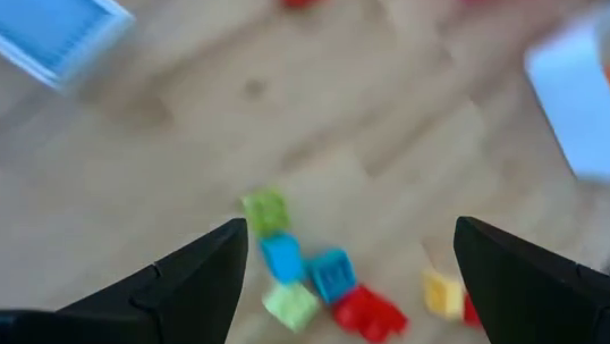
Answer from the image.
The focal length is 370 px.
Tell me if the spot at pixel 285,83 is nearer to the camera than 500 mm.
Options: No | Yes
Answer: Yes
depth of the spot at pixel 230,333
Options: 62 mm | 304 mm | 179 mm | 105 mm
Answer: 304 mm
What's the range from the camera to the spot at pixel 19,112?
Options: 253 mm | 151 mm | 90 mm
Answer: 253 mm
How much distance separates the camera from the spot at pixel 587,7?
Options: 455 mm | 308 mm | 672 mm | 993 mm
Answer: 455 mm
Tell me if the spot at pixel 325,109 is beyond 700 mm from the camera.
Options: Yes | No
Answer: No
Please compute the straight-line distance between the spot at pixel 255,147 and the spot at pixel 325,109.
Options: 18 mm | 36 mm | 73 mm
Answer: 73 mm
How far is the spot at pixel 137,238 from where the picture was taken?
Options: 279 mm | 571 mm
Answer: 279 mm
